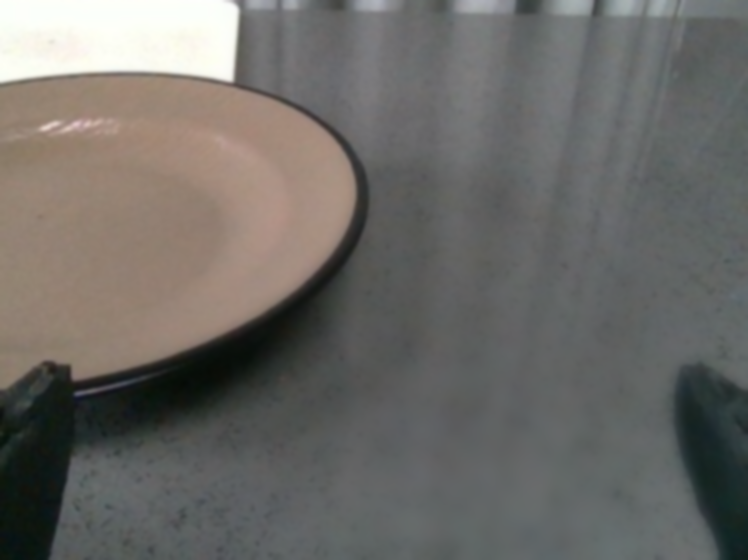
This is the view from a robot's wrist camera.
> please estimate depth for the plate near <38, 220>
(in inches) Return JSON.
{"answer_in": 12}
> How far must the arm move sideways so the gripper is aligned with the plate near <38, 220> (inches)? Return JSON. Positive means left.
{"left_in": 5}
